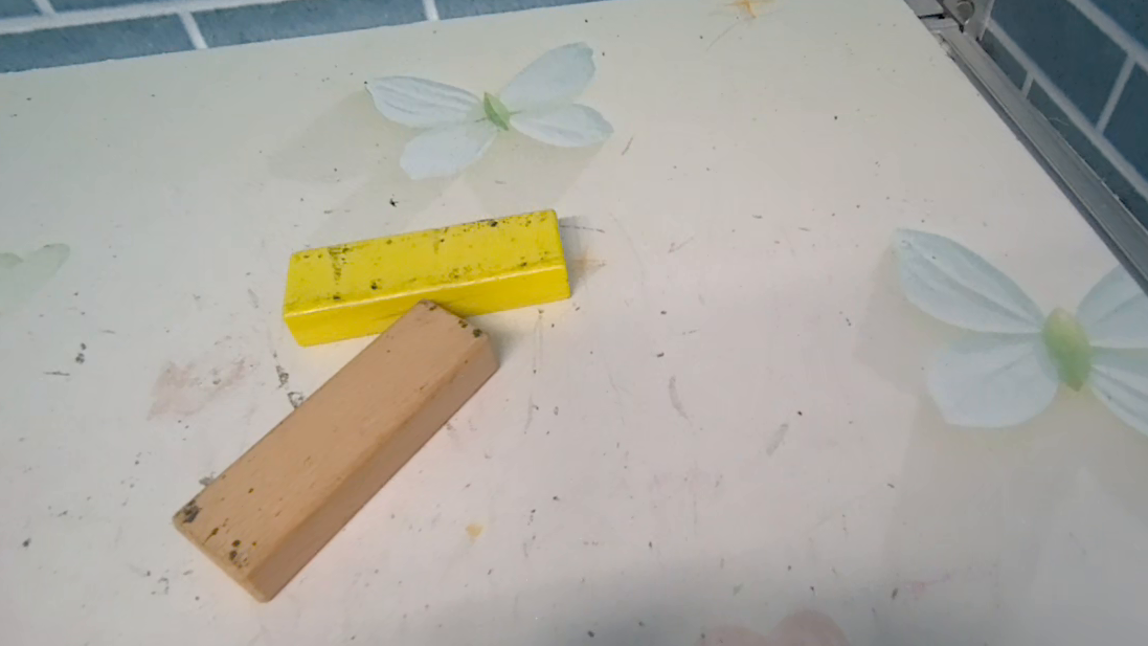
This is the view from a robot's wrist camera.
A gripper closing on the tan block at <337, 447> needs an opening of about 0.03 m.
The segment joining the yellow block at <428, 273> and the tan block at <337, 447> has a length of 0.07 m.
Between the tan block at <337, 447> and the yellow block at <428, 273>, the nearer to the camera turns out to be the tan block.
